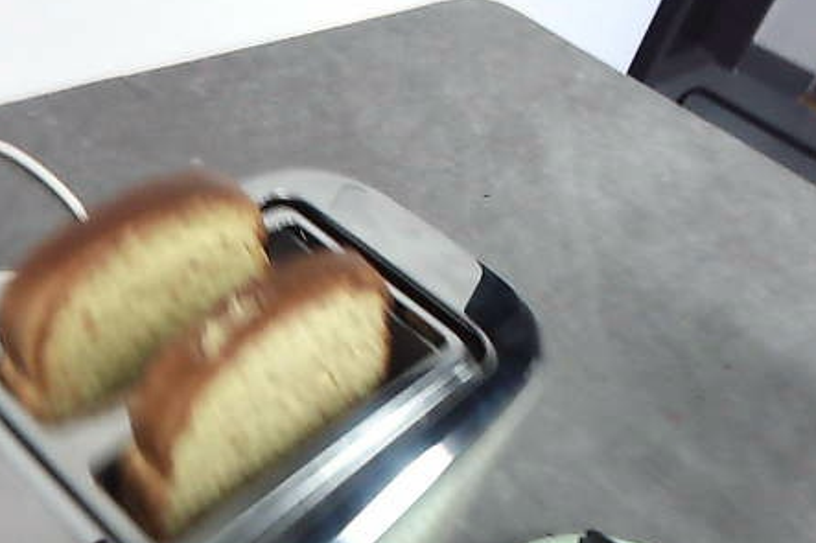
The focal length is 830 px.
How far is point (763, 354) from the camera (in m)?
0.682
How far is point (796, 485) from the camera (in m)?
0.582
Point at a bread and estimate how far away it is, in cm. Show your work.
Position in the image: (118, 282)
Edge pixels: (5, 382), (237, 186)
Span in pixels = √((237 - 5)² + (382 - 186)²) = 304 px
Actual span ≈ 10.2 cm
Distance from the camera = focal length × actual span / span in pixels = 830 × 10.2 / 304 = 27.8 cm
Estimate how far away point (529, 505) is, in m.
0.519
